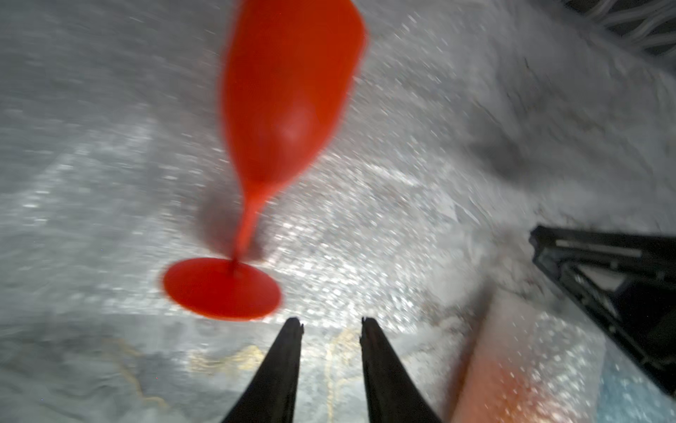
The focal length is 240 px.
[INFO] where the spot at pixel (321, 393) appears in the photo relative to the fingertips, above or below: Below.
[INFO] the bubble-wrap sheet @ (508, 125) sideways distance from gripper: Right by 19.0 cm.
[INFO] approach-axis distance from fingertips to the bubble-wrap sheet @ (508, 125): 20.1 cm.
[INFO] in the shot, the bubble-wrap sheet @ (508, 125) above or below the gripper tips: Above.
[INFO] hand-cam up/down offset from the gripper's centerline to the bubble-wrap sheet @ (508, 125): Up by 4.2 cm.
